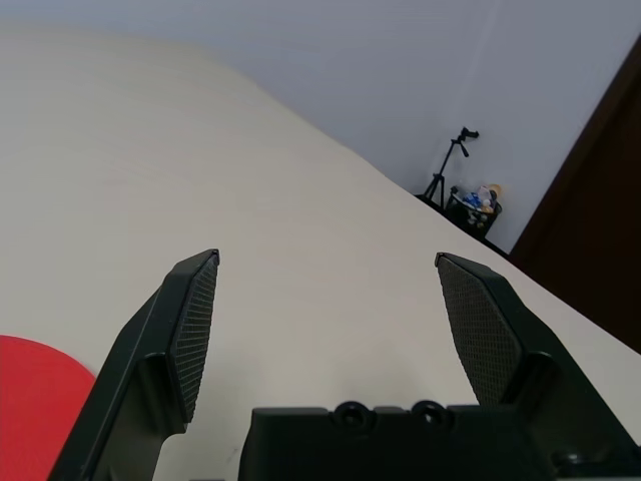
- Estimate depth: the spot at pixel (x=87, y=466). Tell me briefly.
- The estimated depth of the spot at pixel (x=87, y=466) from the camera is 60 millimeters.
